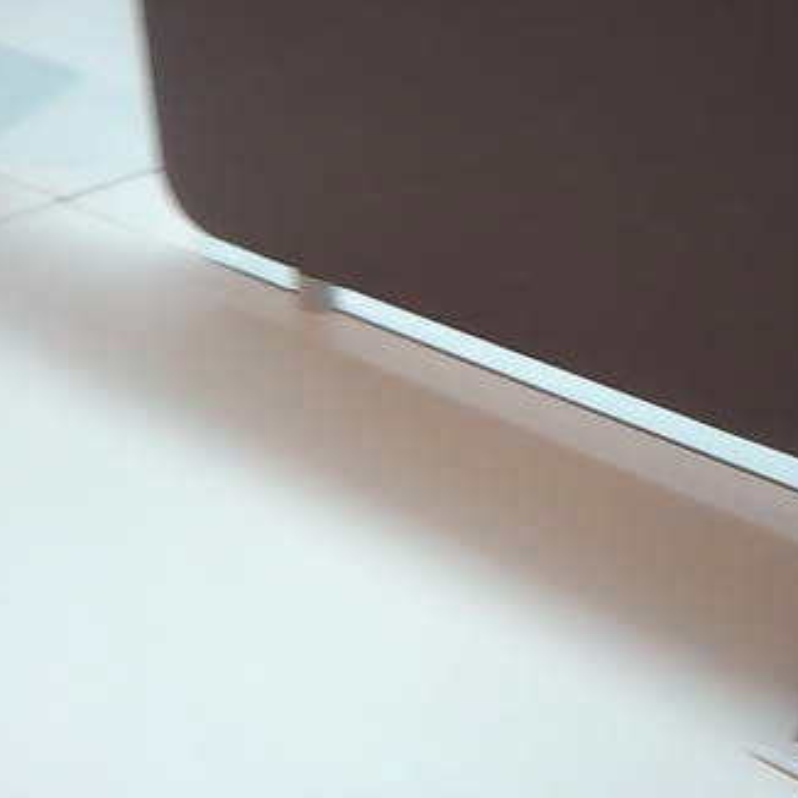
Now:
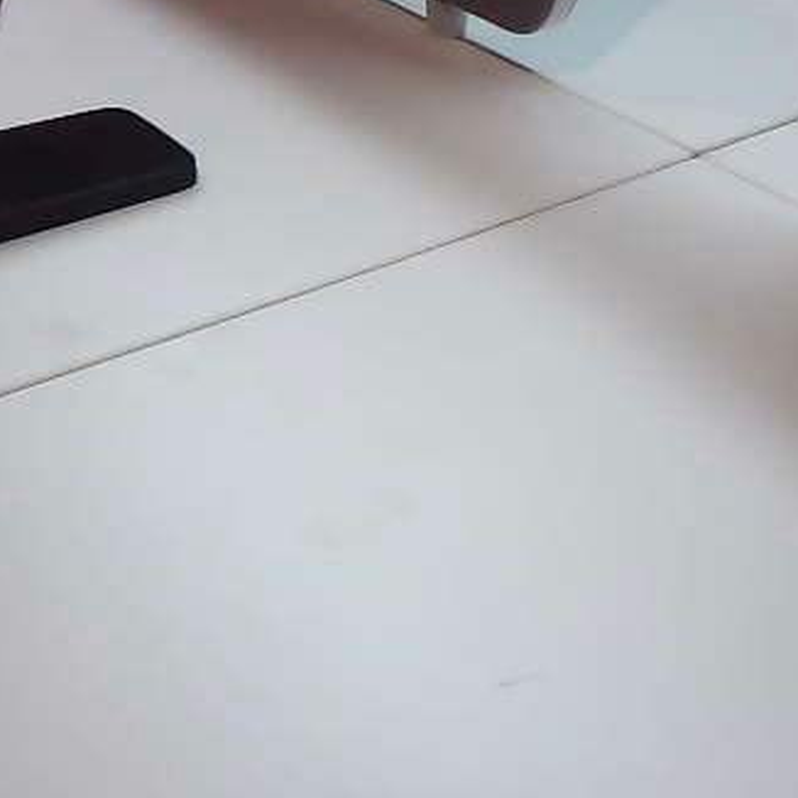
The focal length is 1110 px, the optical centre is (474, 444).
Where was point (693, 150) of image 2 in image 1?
[60, 197]
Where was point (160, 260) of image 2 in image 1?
out of view
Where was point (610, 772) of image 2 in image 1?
out of view
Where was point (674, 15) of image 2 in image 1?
[76, 102]
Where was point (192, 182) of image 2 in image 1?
out of view
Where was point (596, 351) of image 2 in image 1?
out of view
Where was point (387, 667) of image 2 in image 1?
out of view
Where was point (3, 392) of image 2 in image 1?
out of view
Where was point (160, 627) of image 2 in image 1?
out of view
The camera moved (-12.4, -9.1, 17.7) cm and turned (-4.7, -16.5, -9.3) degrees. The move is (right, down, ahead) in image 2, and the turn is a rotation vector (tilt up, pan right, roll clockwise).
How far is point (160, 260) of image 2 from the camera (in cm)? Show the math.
Same point in image 1: out of view, so can't triangulate
Depth ≈ 44.3 cm
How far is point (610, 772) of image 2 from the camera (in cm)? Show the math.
Same point in image 1: out of view, so can't triangulate
Depth ≈ 26.9 cm
